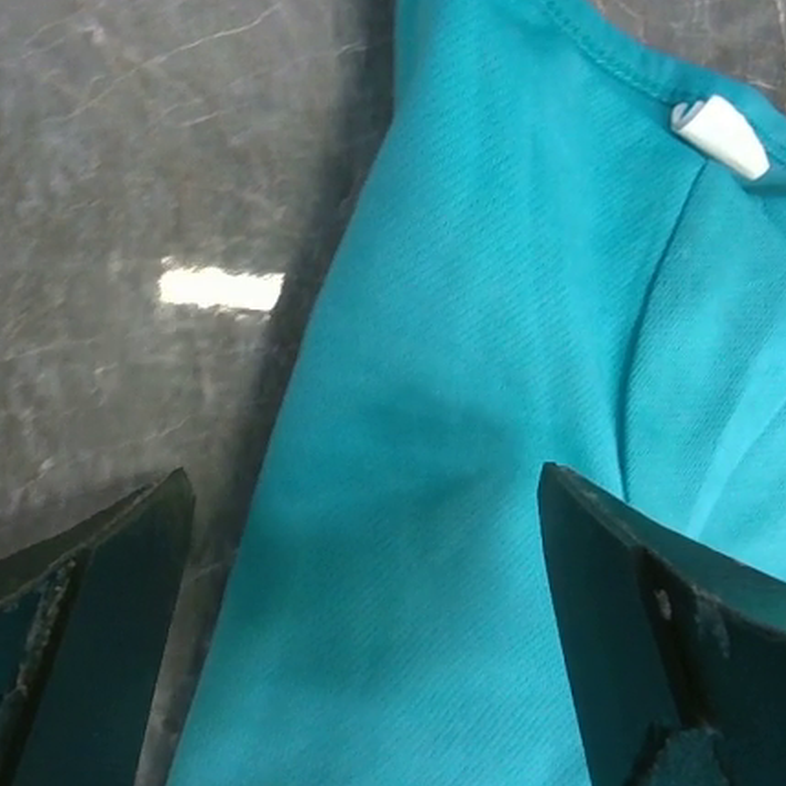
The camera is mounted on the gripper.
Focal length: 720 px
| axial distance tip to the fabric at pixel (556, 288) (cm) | 3.9 |
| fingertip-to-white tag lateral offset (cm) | 9.2 to the right |
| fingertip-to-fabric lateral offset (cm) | 4.3 to the right |
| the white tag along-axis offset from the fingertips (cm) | 9.3 |
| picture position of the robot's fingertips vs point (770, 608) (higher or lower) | higher |
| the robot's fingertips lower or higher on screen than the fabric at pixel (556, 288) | lower |
